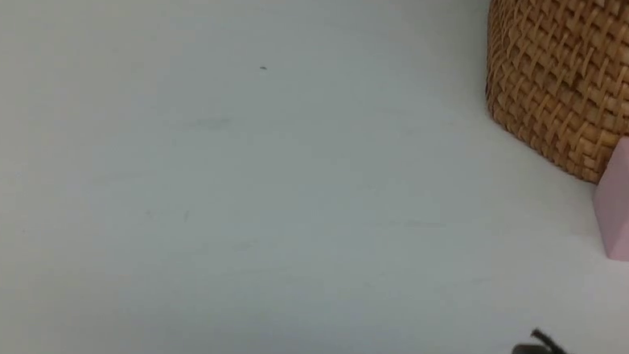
range offset the spot at (298, 89) behind the spot at (304, 196) (cm): 6
camera-nearest of the spot at (469, 353) and the spot at (12, 20): spot at (469, 353)
the spot at (122, 193) depth value (cm): 31
